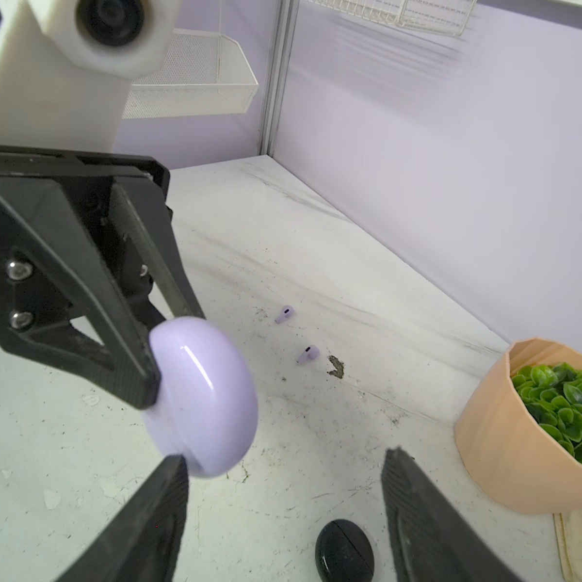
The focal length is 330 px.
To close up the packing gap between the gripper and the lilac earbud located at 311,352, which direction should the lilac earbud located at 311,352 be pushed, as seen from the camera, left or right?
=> Left.
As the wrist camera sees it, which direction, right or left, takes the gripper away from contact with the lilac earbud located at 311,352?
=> Left.
